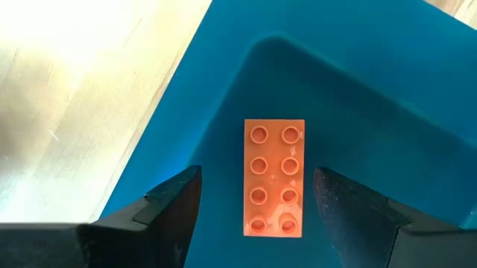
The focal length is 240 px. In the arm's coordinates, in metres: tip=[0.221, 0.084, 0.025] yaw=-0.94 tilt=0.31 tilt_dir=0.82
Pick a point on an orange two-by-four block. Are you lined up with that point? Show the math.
Orange two-by-four block: pixel (273, 144)
Going straight down, the gripper lands at: (261, 174)
Gap right in the picture ≈ 0.006 m
Gap up in the picture ≈ 0.015 m
Picture right, in the arm's axes = (cos(yaw), sin(yaw)) = (cos(-0.94), sin(-0.94)) = (0.590, -0.808)
Picture up, in the arm's axes = (-sin(yaw), cos(yaw)) = (0.808, 0.590)
Move = gap right × picture right + gap up × picture up = 0.006 × (0.590, -0.808) + 0.015 × (0.808, 0.590) = (0.016, 0.004) m
Target = tip + move = (0.221, 0.084) + (0.016, 0.004) = (0.237, 0.088) m
Distance to move = √(0.016² + 0.004²) = 0.016 m
Lined up (within 0.02 m)? 0.016 < 0.02, so yes
